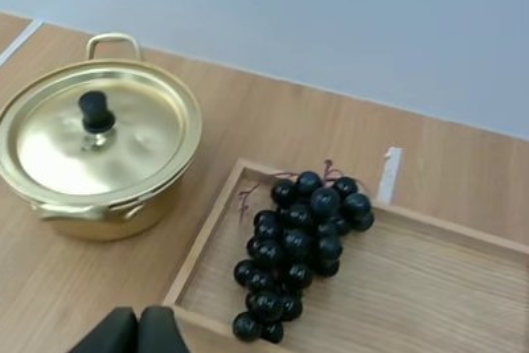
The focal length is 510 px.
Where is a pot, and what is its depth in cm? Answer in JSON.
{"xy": [94, 144], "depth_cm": 40.3}
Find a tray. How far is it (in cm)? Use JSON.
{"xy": [431, 329], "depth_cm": 37.1}
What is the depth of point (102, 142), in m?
0.40
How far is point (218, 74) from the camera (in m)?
0.57
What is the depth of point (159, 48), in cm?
60.2
